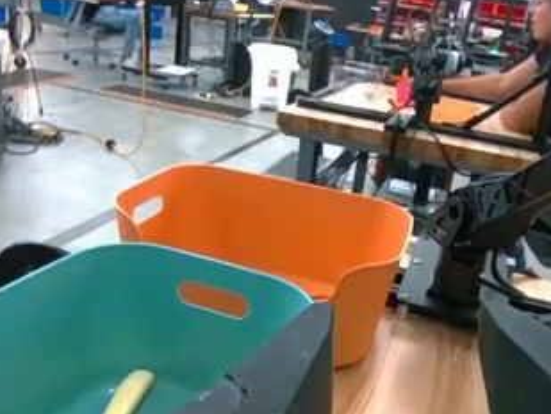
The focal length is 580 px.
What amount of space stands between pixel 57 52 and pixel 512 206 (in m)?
6.061

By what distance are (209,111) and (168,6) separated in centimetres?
119.6

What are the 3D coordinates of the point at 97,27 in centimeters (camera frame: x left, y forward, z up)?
(164.2, 578.5, 168.1)

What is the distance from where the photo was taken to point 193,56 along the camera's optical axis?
5902mm

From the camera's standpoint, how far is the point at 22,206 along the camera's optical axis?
3.067 meters

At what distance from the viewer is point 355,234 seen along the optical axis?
2.109 ft

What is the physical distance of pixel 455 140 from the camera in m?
1.597

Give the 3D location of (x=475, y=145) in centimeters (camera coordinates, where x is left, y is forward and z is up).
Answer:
(-55.6, 155.3, 17.2)

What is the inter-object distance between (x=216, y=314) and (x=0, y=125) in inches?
137.18

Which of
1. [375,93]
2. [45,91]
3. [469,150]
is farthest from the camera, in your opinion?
[45,91]

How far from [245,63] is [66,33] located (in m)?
1.788

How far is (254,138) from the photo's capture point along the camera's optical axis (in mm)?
4547

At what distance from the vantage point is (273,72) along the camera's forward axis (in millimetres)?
5150

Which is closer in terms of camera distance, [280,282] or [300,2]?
[280,282]

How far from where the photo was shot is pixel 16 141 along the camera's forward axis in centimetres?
402.5

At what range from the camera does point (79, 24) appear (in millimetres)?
5779

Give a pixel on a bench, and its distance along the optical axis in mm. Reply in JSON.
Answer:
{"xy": [500, 150], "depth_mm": 1499}

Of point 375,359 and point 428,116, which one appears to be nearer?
point 375,359
